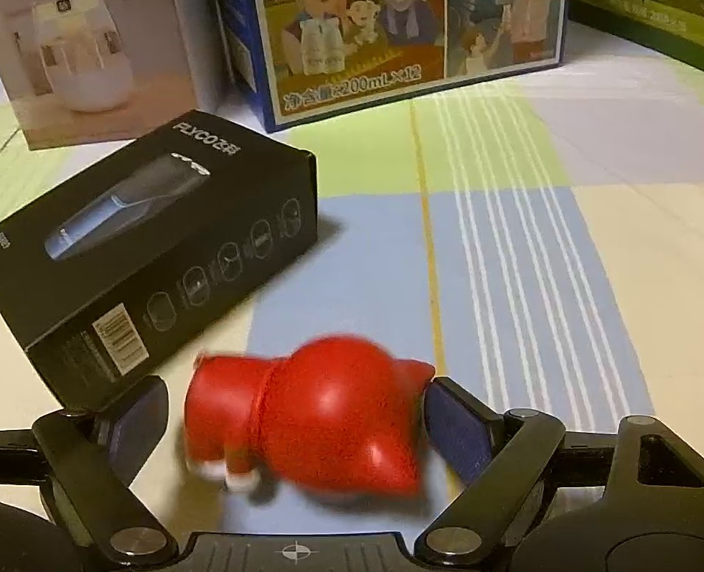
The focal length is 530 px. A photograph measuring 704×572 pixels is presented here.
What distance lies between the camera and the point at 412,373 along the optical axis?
0.145 m

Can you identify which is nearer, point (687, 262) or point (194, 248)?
point (194, 248)

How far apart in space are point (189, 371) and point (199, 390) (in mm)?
45

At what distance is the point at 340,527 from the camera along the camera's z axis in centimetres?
14.9

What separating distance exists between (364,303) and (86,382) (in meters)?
0.108

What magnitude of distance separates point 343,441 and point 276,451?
20 mm

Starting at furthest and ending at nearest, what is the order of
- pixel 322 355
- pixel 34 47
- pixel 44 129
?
1. pixel 44 129
2. pixel 34 47
3. pixel 322 355

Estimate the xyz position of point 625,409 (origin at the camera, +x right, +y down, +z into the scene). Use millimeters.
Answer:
(97, 44, 169)

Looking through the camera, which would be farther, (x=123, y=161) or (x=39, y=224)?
(x=123, y=161)

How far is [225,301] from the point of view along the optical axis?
8.03 inches

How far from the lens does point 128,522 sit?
0.061 meters

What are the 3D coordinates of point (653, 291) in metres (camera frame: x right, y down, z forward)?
(0.129, 0.004, 0.204)

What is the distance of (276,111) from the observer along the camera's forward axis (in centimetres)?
29.3

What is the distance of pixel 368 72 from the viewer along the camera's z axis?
0.298 metres

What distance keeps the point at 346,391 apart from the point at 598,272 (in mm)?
137

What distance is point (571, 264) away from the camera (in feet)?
0.712

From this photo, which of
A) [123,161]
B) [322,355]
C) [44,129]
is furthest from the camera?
[44,129]

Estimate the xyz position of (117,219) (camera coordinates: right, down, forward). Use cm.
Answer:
(-8.6, -2.4, 18.3)

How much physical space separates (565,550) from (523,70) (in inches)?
13.74

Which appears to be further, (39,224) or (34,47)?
(34,47)

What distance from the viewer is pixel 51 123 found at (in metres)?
0.298

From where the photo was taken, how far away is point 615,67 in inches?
13.89

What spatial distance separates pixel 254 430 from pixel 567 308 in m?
0.130
